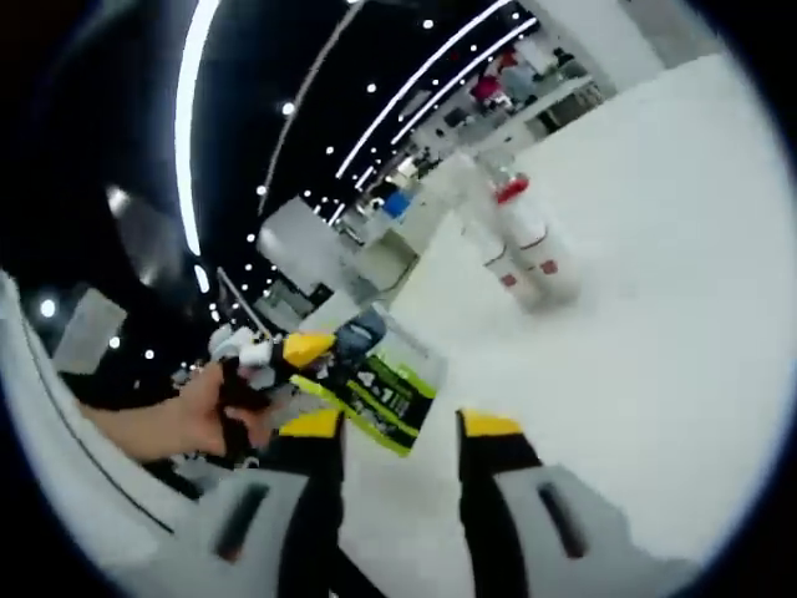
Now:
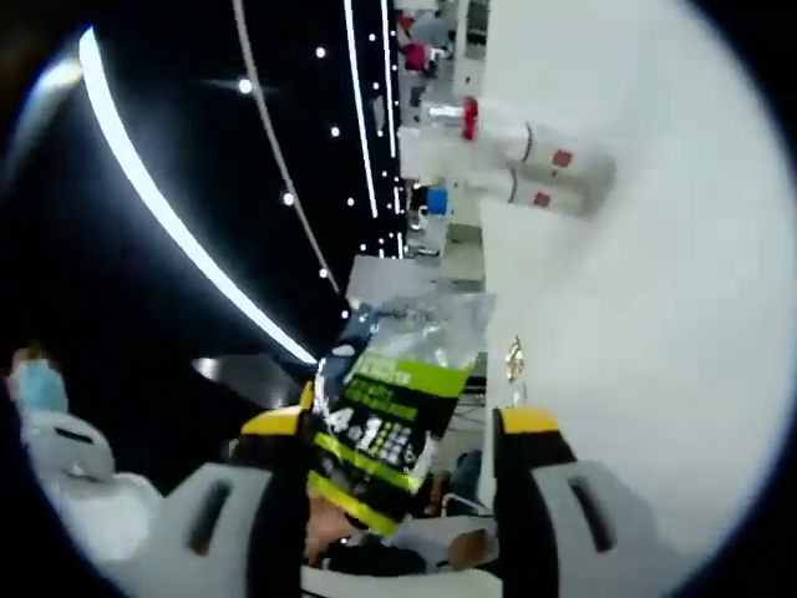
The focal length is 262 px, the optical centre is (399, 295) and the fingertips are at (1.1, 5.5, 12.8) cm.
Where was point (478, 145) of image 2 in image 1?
[500, 209]
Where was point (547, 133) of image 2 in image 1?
[553, 244]
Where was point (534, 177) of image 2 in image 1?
[516, 262]
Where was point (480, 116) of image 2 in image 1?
[522, 194]
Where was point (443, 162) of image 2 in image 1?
[461, 195]
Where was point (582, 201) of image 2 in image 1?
[537, 300]
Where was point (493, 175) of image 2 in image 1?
[491, 237]
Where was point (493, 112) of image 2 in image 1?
[533, 200]
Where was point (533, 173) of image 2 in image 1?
[518, 259]
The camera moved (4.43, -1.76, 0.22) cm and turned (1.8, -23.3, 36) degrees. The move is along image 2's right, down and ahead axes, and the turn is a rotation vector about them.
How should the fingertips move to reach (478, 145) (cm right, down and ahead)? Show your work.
In image 1: (500, 209)
Lens distortion: too large to triangulate
Estimated depth ≈ 18.0 cm
Right of the camera ≈ 6.4 cm
Down from the camera ≈ -12.3 cm
Offset = (right, down, depth) − fingertips = (6.4, -12.3, 18.0) − (1.1, 5.5, 12.8) = (5.3, -17.8, 5.2) cm
Between the fingers? no
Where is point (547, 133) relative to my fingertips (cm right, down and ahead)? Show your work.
In image 1: (553, 244)
Lens distortion: too large to triangulate
Estimated depth ≈ 14.2 cm
Right of the camera ≈ 10.8 cm
Down from the camera ≈ -11.9 cm
Offset = (right, down, depth) − fingertips = (10.8, -11.9, 14.2) − (1.1, 5.5, 12.8) = (9.7, -17.4, 1.4) cm
Between the fingers? no
